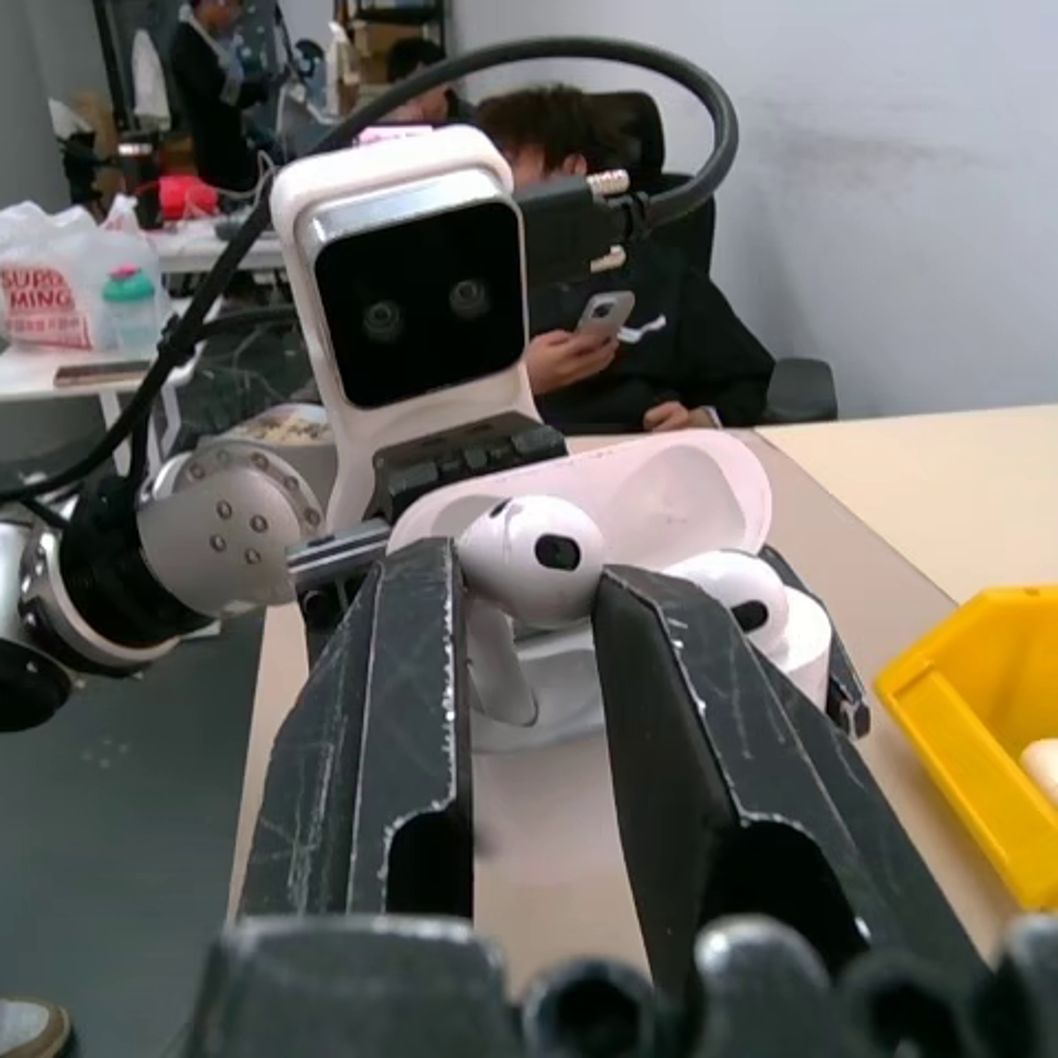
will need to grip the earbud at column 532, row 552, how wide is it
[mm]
Around 16 millimeters across.
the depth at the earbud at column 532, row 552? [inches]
Roughly 4 inches from the viewpoint.
